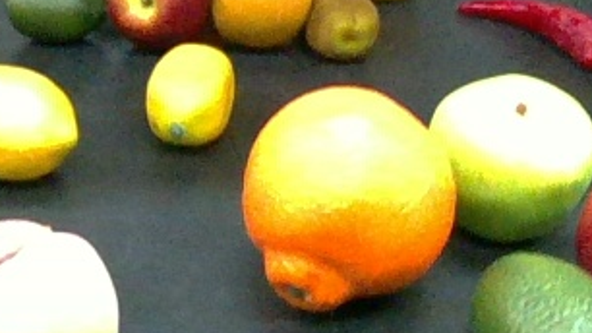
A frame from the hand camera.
Q: Suppose the lemon and the smaller yellow oval fruit @ (192, 93) swapped positions. From the camera's view, which side of the smaller yellow oval fruit @ (192, 93) would the lemon sit on, left or right?
A) left
B) right
A: B
Q: To list the smaller yellow oval fruit @ (192, 93) after the lemon when naming things across the image from one edge to the other, which edge, right or left, do you begin at?
A) right
B) left
A: B
